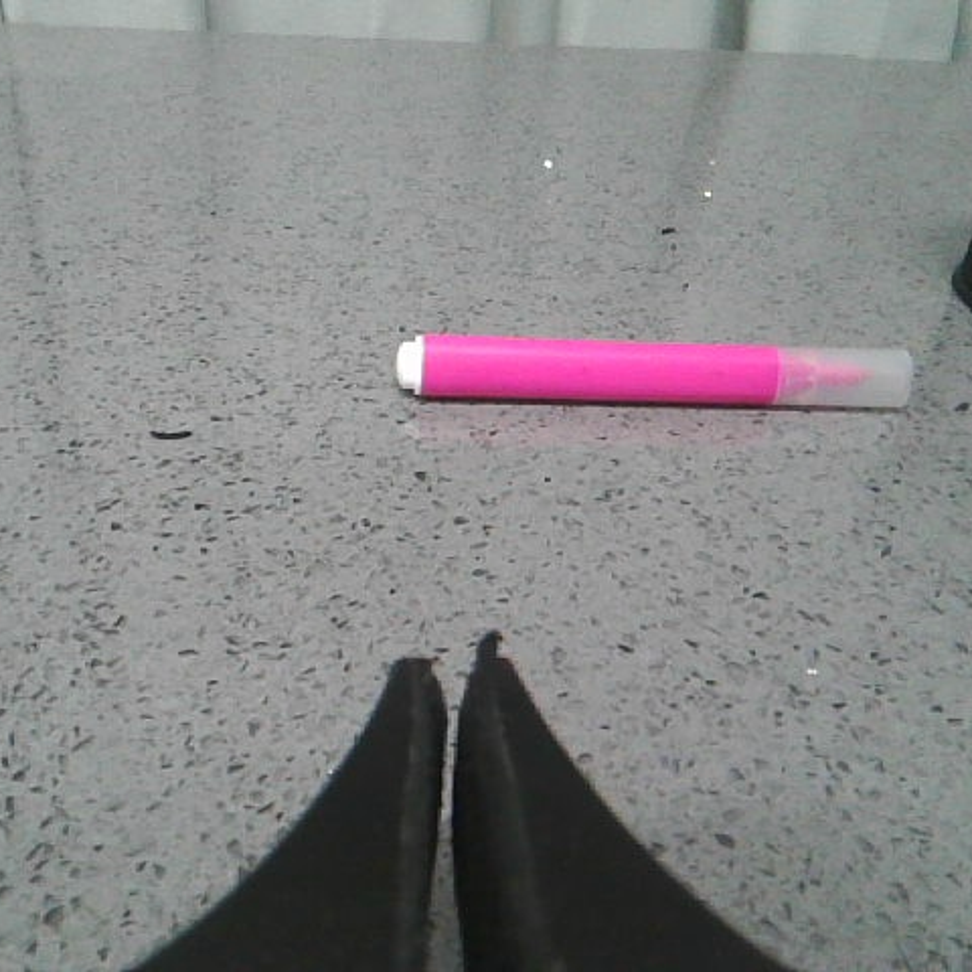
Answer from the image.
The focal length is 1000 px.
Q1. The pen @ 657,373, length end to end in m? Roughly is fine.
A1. about 0.13 meters

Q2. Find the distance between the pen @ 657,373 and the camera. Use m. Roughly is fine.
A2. about 0.25 meters

